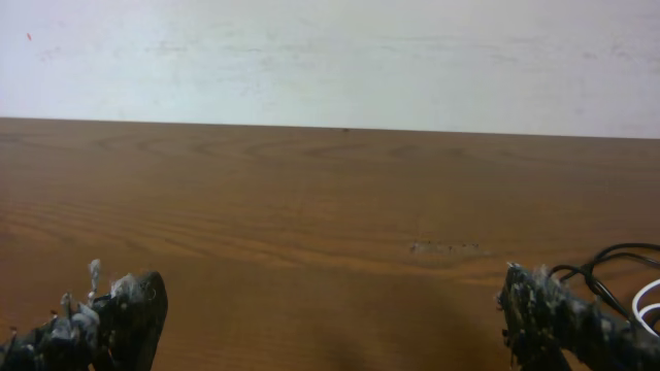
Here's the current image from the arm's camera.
Is the spot at pixel <473, 28> further back in the scene than the spot at pixel <545, 210>?
A: Yes B: No
A
What's the depth to the spot at pixel <297, 108>?
A: 118.9 cm B: 61.9 cm
B
Say the depth of the spot at pixel <517, 212>.
A: 10.6 cm B: 39.0 cm C: 20.3 cm
B
What is the depth value of the spot at pixel <464, 30>?
A: 112.0 cm B: 51.1 cm
B
Is the camera closer to the spot at pixel <450, 333> than to the spot at pixel <219, 218>?
A: No B: Yes
B
Tell me how far it is between the spot at pixel <517, 212> and the spot at pixel <473, 28>.
A: 29.6 cm B: 46.5 cm
A
